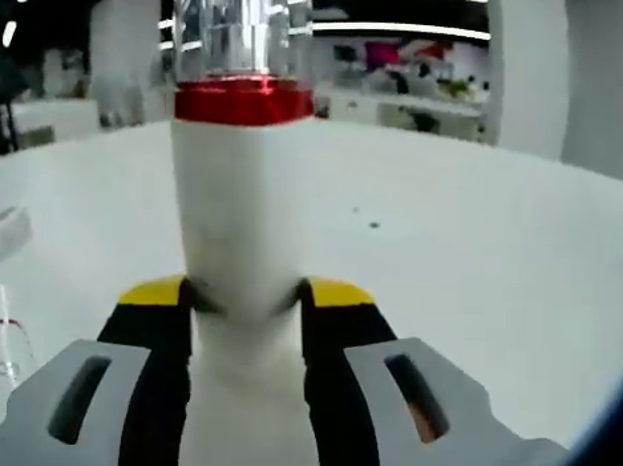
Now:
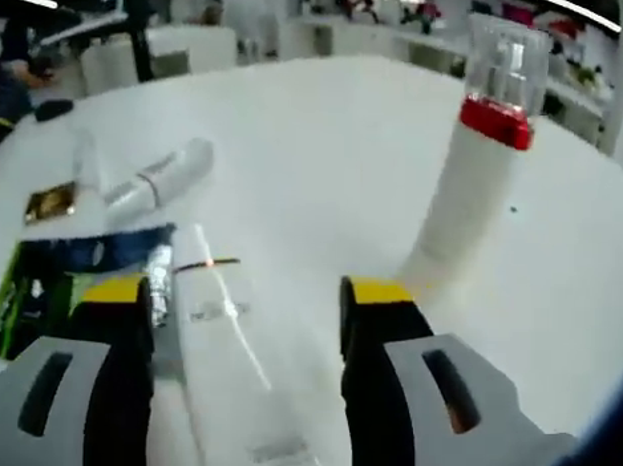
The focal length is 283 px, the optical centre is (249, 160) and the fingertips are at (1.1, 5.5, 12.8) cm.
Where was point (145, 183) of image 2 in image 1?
out of view
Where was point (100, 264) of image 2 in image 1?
out of view
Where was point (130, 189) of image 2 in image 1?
out of view
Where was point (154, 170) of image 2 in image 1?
out of view
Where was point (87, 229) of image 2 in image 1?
out of view
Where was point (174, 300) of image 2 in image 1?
out of view
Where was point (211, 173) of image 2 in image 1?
[32, 239]
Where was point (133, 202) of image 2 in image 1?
out of view
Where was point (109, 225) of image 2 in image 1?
out of view
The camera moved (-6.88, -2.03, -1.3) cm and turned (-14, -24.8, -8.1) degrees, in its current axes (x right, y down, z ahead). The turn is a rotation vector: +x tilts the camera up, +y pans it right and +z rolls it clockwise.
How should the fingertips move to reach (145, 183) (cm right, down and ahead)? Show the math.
In image 1: out of view, so can't triangulate
Depth ~ 23.2 cm
Right of the camera ~ -9.0 cm
Down from the camera ~ 2.0 cm
From the fingertips = (right, down, depth) - fingertips = (-9.0, 2.0, 23.2) - (1.1, 5.5, 12.8) = (-10.1, -3.5, 10.4) cm
If I closed now, would that point be between the fingertips? no
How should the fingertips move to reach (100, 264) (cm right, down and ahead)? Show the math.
In image 1: out of view, so can't triangulate
Depth ~ 17.8 cm
Right of the camera ~ -11.0 cm
Down from the camera ~ 7.7 cm
From the fingertips = (right, down, depth) - fingertips = (-11.0, 7.7, 17.8) - (1.1, 5.5, 12.8) = (-12.1, 2.2, 5.0) cm
If I closed now, would that point be between the fingertips? no
